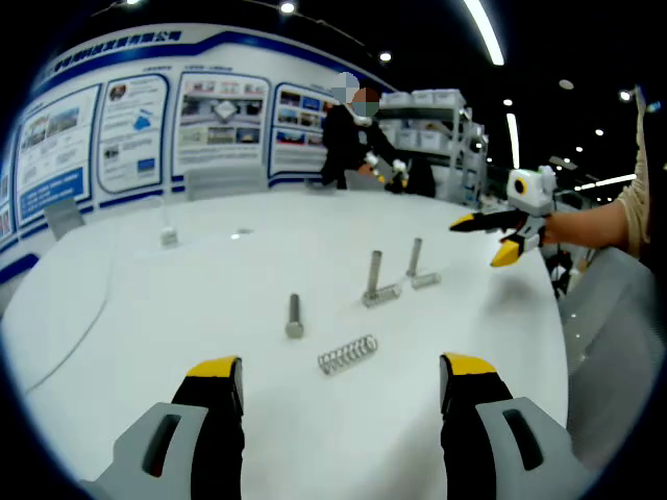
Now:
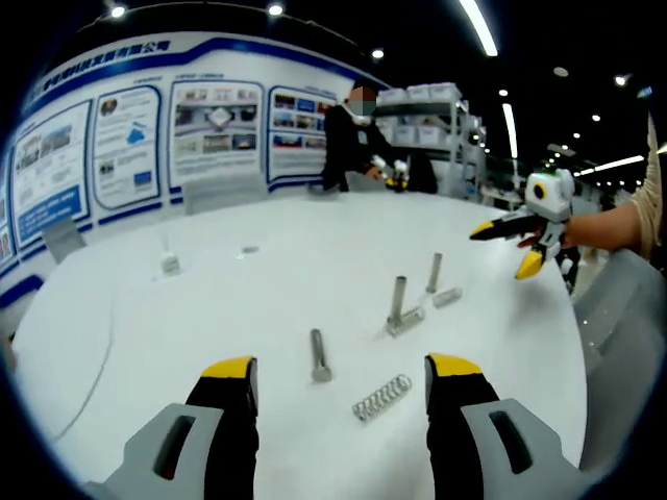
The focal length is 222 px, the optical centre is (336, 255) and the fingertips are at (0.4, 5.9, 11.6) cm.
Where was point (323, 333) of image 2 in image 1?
[301, 298]
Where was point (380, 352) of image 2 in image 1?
[353, 317]
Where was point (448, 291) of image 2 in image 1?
[427, 275]
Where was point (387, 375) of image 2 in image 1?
[355, 334]
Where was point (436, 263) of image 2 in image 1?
[416, 247]
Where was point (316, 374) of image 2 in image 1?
[290, 329]
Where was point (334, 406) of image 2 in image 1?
[302, 358]
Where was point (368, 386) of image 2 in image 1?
[335, 343]
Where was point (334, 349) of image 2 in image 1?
[309, 312]
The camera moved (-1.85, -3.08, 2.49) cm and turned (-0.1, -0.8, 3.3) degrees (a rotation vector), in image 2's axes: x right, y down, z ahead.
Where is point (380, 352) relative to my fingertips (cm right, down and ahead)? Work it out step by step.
Match in image 1: (353, 317)
Lens distortion: too large to triangulate
Depth by eye: about 19.7 cm
Right of the camera: about 4.3 cm
Down from the camera: about 9.5 cm
Offset = (right, down, depth) - fingertips = (4.3, 9.5, 19.7) - (0.4, 5.9, 11.6) = (3.9, 3.6, 8.1) cm
Between the fingers? no
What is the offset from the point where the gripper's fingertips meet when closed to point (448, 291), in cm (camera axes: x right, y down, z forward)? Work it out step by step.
Match in image 1: (427, 275)
Lens distortion: too large to triangulate
Depth by eye: about 28.0 cm
Right of the camera: about 15.7 cm
Down from the camera: about 5.1 cm
Offset = (right, down, depth) - fingertips = (15.7, 5.1, 28.0) - (0.4, 5.9, 11.6) = (15.3, -0.8, 16.4) cm
Between the fingers? no
